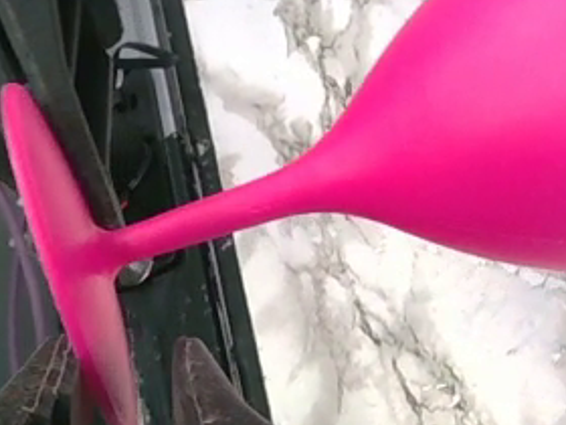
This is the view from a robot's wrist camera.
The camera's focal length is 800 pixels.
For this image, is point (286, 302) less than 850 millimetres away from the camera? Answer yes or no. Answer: Yes
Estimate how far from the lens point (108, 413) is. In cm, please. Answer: 13.2 centimetres
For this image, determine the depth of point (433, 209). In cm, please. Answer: 15.0 centimetres
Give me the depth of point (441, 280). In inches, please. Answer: 16.8 inches
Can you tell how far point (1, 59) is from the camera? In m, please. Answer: 0.167 metres
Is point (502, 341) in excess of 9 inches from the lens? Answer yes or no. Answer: Yes
